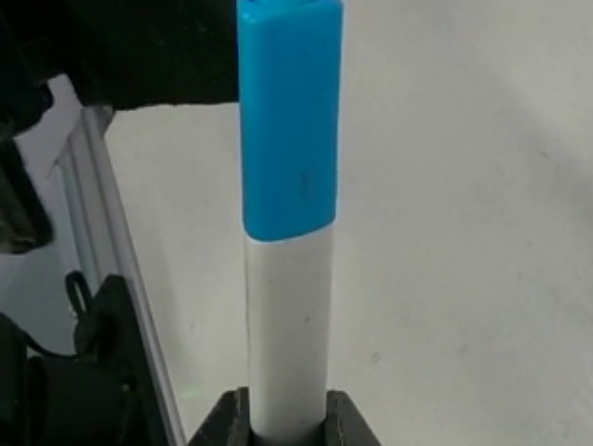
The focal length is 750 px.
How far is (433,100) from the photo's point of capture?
13.04 inches

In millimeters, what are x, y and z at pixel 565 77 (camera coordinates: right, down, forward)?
(100, -54, 280)

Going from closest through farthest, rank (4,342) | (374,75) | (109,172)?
(374,75) < (4,342) < (109,172)

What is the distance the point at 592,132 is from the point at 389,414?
0.136 m

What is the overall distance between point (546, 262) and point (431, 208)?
0.062m

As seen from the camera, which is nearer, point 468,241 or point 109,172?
point 468,241

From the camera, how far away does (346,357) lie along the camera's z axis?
33.7 cm

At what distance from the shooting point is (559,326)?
0.257m

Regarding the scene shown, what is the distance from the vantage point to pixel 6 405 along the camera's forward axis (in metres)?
0.382

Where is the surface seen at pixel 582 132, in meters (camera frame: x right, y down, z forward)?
(0.102, -0.032, 0.269)

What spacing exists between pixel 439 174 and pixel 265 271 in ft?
0.755

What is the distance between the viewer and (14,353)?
0.405 m

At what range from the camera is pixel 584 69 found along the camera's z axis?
274 mm

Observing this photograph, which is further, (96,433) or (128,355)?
(128,355)

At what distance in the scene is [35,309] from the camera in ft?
2.183

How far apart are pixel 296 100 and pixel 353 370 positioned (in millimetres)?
259

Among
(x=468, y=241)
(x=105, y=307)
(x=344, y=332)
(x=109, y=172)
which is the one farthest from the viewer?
(x=109, y=172)

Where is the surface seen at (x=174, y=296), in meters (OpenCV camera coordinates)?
(-0.077, 0.047, 0.472)

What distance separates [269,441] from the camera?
11.5cm

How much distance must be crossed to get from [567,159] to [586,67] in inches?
1.35

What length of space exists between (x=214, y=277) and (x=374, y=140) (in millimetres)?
138

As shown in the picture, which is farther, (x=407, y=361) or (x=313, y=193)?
(x=407, y=361)

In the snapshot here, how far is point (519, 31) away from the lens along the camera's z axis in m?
0.302
